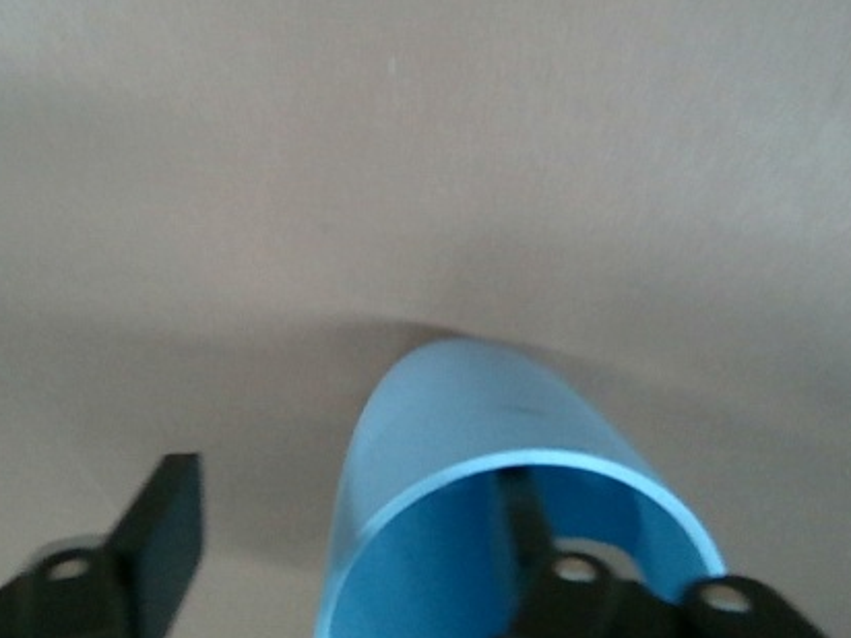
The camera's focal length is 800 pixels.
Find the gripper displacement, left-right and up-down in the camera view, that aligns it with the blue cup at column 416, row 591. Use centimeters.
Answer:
1.6 cm right, 2.6 cm down.
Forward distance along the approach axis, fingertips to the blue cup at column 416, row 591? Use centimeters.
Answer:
Around 2.0 cm.
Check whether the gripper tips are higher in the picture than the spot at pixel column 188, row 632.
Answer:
Yes.
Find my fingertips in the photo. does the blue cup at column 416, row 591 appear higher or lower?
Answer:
Lower.
